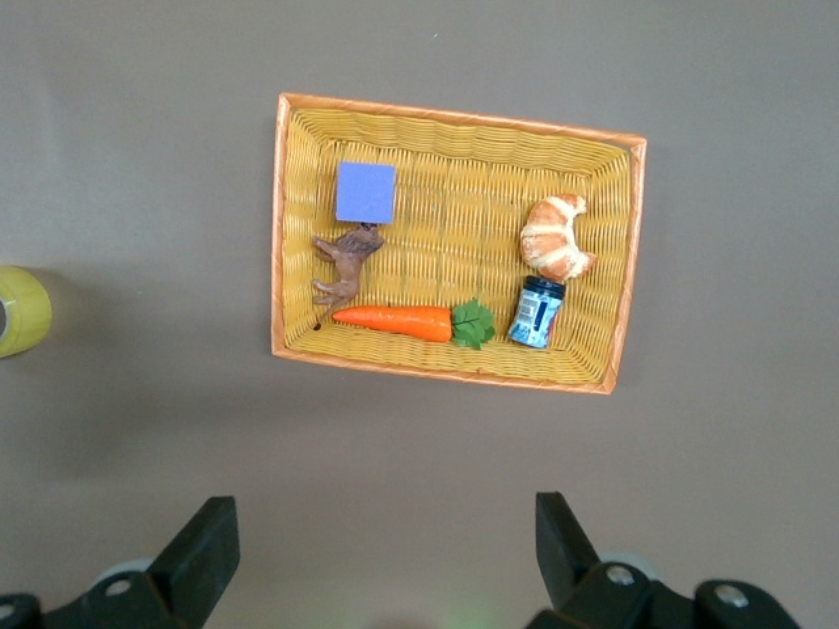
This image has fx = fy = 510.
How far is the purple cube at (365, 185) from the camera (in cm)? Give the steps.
True size ≈ 5.9 cm
Edges: (363, 221), (367, 163)
Size in pixels = √((367 − 363)² + (221 − 163)²) = 58 px
Distance from the camera = focal length × true size / size in pixels = 510 × 5.9 / 58 = 51.9 cm
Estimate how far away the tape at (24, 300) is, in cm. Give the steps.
True size ≈ 9.3 cm
Edges: (26, 271), (26, 350)
Size in pixels = 350 − 271 = 79 px
Distance from the camera = focal length × true size / size in pixels = 510 × 9.3 / 79 = 60.0 cm
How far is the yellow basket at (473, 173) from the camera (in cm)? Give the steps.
True size ≈ 39.2 cm
Edges: (273, 225), (635, 266)
Size in pixels = √((635 − 273)² + (266 − 225)²) = 364 px
Distance from the camera = focal length × true size / size in pixels = 510 × 39.2 / 364 = 54.9 cm
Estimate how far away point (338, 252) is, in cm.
57.2
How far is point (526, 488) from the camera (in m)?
0.642
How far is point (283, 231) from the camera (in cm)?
54.0
